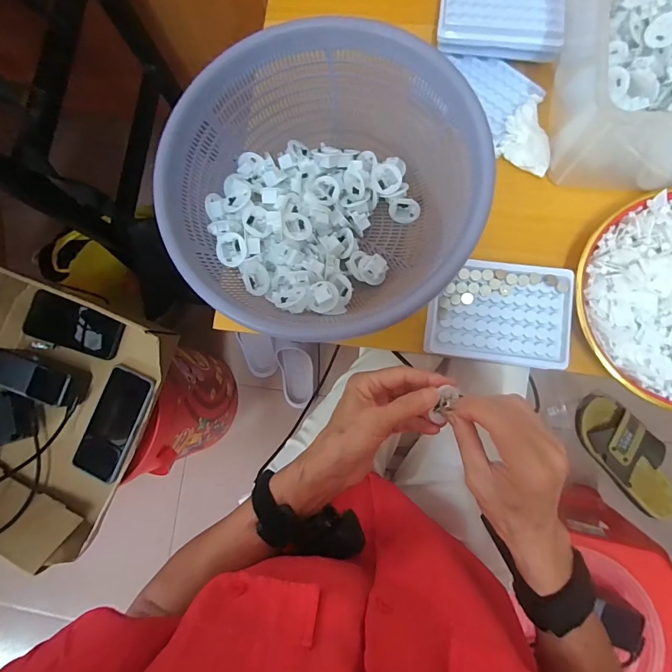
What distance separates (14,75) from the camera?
47.6 centimetres

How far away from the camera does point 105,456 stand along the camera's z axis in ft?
1.867

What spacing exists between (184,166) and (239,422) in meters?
0.706

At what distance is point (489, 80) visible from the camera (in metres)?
0.423

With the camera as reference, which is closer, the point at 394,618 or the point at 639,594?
the point at 394,618

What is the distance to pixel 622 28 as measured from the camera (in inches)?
15.77

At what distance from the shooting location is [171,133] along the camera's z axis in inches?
13.30

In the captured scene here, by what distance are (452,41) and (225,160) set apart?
281mm

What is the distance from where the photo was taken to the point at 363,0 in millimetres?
483

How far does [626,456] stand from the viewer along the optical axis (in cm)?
76.4

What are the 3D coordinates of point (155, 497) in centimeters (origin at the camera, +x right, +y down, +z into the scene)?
(-39.6, 35.4, 84.7)

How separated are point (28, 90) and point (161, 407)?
0.454 m

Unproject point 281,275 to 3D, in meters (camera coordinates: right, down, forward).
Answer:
(-0.055, -0.061, 0.383)

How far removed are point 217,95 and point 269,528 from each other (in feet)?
1.286

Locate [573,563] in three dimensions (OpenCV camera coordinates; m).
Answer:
(0.178, 0.171, 0.292)

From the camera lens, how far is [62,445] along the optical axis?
1.854ft

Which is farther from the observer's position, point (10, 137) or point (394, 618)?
point (10, 137)

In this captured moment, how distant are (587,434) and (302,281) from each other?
0.761 metres

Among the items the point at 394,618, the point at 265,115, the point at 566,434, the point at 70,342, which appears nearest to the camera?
the point at 394,618

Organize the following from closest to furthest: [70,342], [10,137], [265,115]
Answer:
1. [265,115]
2. [10,137]
3. [70,342]

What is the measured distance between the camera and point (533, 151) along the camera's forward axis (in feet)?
1.344

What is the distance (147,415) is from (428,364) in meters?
0.397

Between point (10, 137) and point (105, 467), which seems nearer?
point (10, 137)
